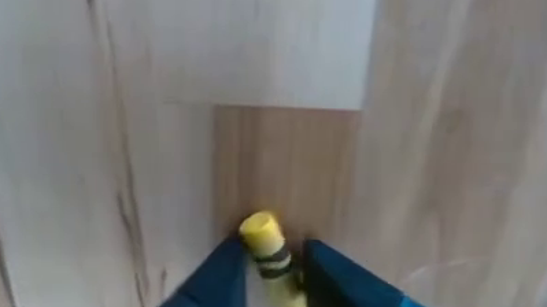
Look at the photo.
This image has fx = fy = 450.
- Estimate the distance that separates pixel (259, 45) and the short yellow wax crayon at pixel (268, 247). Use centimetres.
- 4.3 centimetres
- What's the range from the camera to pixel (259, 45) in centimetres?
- 8.4 centimetres
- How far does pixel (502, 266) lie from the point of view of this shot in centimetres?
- 10.2 centimetres
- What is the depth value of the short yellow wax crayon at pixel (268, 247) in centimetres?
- 9.7 centimetres
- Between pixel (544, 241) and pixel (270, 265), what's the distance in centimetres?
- 6.0 centimetres
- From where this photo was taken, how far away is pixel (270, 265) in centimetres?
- 9.9 centimetres
